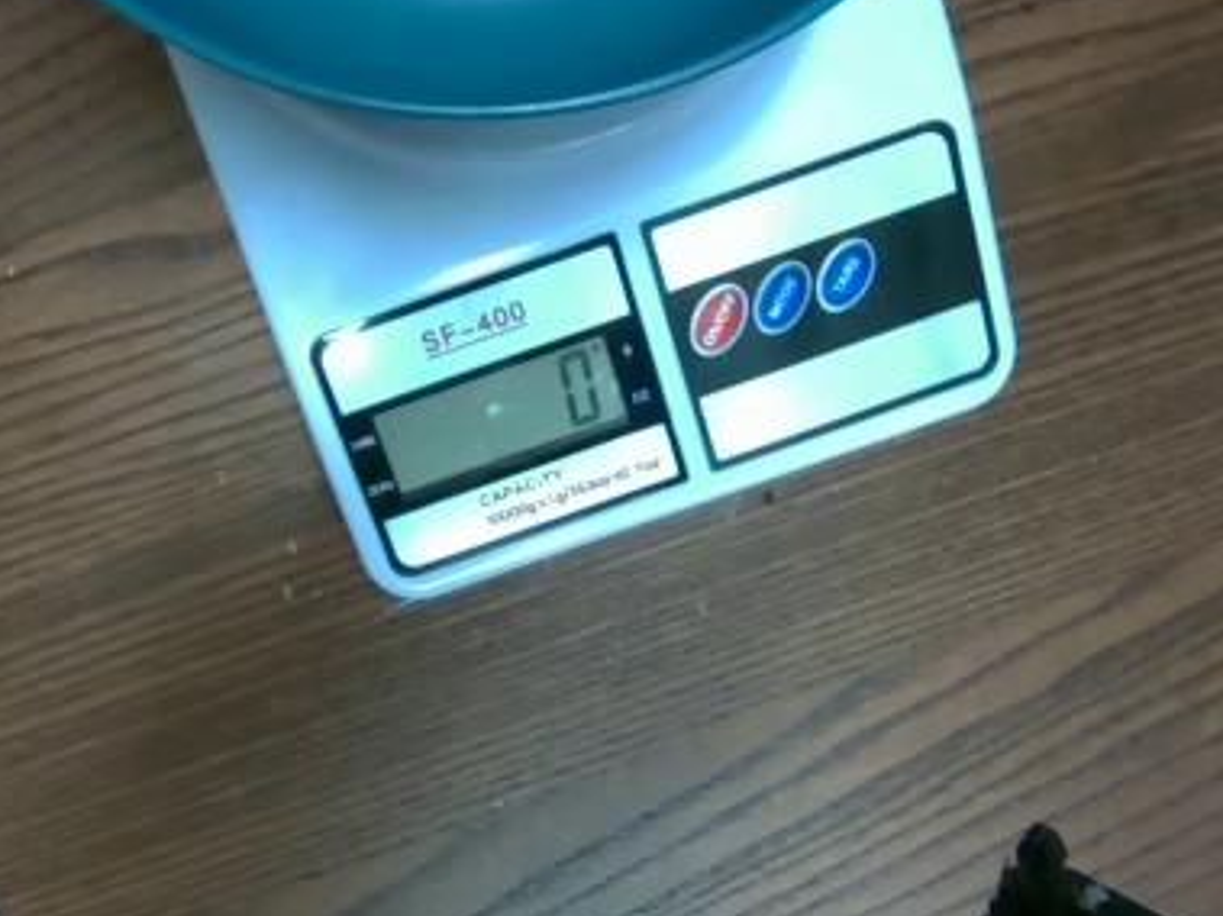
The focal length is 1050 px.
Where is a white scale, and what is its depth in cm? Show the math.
Pixel: (627, 304)
Edges: (276, 331), (976, 137)
Span in pixels = sqrt((976 - 276)**2 + (331 - 137)**2) = 726 px
Real span ~ 15.2 cm
Distance = focal length * real span / span in pixels = 1050 * 15.2 / 726 = 22.0 cm
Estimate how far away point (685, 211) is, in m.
0.217
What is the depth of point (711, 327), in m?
0.224
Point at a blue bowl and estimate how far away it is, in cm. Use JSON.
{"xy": [398, 33], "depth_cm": 19.3}
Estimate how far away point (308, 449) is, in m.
0.243
